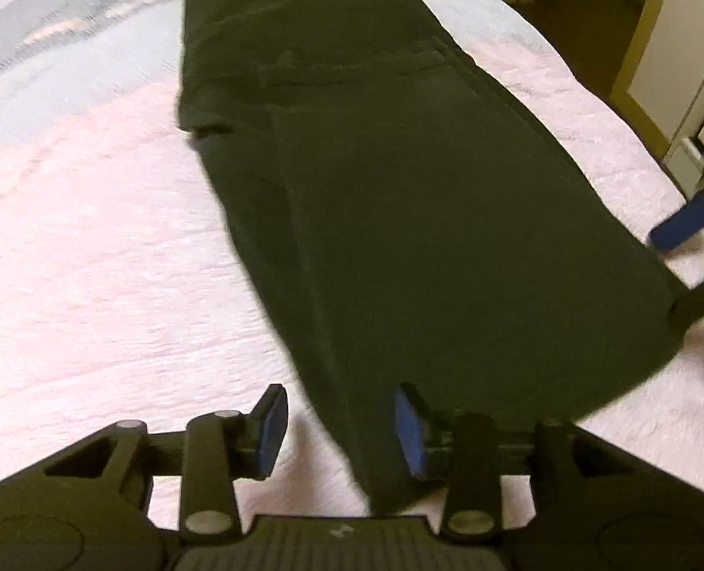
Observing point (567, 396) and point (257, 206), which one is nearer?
point (567, 396)

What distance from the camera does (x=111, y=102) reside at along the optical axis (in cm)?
31.7

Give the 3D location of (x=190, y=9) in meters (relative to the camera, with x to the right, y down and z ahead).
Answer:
(-0.145, -0.252, 0.330)

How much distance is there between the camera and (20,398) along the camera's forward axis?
0.602 feet

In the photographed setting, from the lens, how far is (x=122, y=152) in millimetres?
278

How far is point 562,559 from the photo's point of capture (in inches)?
1.89

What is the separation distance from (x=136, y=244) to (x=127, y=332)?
56mm

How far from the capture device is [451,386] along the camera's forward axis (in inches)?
7.13

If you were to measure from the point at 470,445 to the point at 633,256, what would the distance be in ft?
0.578

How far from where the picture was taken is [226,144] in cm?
25.1

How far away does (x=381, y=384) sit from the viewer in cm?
18.5

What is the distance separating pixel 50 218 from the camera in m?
0.250

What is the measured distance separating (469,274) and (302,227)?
8.3cm

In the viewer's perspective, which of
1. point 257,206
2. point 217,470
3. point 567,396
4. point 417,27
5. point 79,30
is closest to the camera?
point 217,470

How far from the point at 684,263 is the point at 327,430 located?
0.225m

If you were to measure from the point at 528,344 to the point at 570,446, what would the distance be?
0.114m

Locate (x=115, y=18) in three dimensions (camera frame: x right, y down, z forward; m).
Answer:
(-0.294, -0.337, 0.429)

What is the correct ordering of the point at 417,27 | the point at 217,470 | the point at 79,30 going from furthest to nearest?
1. the point at 79,30
2. the point at 417,27
3. the point at 217,470

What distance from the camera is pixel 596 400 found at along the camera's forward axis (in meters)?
0.179

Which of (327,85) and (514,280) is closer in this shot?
(514,280)

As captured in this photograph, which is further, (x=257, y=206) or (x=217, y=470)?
(x=257, y=206)

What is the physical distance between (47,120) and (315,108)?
10.37 inches

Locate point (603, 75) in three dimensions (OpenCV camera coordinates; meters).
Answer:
(0.969, -0.825, 1.400)
